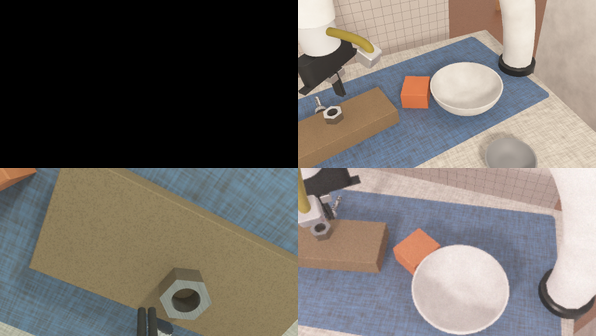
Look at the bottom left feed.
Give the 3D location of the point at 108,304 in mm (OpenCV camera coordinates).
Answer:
(-39, 51, 232)

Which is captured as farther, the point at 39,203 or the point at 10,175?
the point at 39,203

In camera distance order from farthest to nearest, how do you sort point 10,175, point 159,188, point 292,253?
1. point 292,253
2. point 159,188
3. point 10,175

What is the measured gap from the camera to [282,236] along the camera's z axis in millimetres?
202

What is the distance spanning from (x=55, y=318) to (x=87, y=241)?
11.6 centimetres

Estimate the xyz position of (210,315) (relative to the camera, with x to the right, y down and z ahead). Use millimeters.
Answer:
(50, 51, 192)

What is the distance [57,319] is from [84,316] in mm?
29

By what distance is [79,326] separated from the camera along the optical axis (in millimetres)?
243

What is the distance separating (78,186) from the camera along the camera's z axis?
0.148m

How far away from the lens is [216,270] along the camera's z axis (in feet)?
0.573

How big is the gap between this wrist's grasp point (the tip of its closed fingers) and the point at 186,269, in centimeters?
5.2

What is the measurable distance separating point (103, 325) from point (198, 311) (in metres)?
0.114

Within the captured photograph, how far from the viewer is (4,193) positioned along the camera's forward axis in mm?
186

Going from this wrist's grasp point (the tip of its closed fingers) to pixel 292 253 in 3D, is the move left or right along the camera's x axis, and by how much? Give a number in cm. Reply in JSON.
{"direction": "right", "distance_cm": 12.6}

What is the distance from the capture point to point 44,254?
0.553 ft

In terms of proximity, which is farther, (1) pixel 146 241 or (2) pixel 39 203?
(2) pixel 39 203

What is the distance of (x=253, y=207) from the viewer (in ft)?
0.628

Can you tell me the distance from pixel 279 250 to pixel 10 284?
235 mm

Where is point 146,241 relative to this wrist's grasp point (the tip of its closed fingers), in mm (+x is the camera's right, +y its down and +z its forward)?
(-1, -46, 26)

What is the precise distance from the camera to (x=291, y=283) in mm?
179

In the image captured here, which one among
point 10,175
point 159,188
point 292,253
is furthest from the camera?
point 292,253

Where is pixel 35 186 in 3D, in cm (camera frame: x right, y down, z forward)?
(-8.8, -5.0, 18.4)

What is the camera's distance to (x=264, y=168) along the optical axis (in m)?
0.179

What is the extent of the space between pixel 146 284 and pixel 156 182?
78mm

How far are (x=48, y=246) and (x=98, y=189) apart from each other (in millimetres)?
54

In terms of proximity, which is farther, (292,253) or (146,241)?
(292,253)
